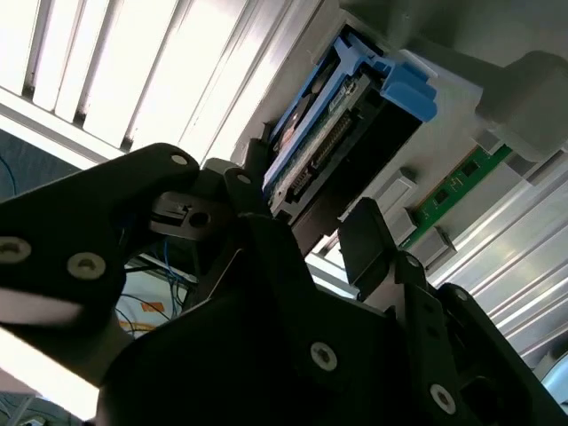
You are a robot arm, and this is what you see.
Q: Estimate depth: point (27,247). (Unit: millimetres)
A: It's about 61 millimetres away.
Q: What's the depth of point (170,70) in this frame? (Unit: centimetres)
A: Maybe 25.3 centimetres.
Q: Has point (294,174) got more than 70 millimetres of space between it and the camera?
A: Yes
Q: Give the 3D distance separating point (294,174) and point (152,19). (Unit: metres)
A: Estimated: 0.180 metres.
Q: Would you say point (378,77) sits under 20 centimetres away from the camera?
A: Yes
